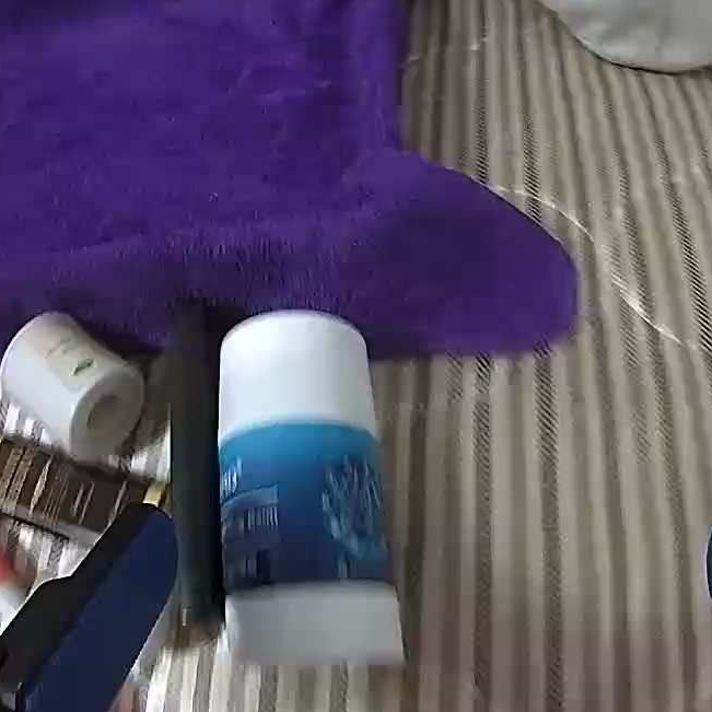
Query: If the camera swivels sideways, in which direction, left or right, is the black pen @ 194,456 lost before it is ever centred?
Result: right
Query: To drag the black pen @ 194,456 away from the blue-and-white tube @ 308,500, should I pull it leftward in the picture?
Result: yes
